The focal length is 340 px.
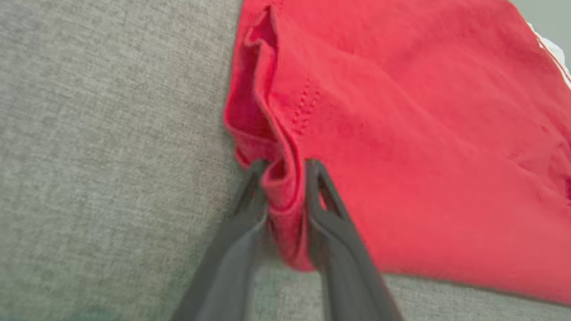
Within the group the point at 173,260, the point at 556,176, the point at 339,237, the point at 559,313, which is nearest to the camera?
the point at 339,237

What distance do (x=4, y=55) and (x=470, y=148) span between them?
20.4cm

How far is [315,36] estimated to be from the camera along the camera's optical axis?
0.493 feet

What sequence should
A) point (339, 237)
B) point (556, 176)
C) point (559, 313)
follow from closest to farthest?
1. point (339, 237)
2. point (559, 313)
3. point (556, 176)

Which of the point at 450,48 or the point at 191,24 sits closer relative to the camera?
the point at 191,24

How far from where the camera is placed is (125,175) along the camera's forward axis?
94 mm

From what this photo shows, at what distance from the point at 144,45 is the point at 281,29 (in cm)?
5.3

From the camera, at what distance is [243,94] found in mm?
119

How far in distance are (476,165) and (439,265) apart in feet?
0.213

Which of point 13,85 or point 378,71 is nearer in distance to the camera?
point 13,85

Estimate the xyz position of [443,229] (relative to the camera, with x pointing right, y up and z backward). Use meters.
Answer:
(0.072, -0.031, -0.152)

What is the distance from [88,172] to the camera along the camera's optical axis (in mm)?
90

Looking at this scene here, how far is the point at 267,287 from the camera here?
11.1cm

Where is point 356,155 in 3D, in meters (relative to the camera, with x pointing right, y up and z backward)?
(0.029, 0.003, -0.136)

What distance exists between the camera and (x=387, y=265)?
0.135 metres

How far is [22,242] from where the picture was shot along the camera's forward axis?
0.079 metres

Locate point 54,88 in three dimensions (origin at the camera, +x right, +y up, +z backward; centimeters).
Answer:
(-6.5, 2.0, -9.0)

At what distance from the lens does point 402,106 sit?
15.8cm

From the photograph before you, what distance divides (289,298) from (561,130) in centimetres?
28.0

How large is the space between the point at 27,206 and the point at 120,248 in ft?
0.083

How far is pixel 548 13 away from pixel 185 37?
3.097 ft

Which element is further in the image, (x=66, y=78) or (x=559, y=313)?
(x=559, y=313)

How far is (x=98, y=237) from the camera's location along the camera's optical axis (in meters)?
0.088
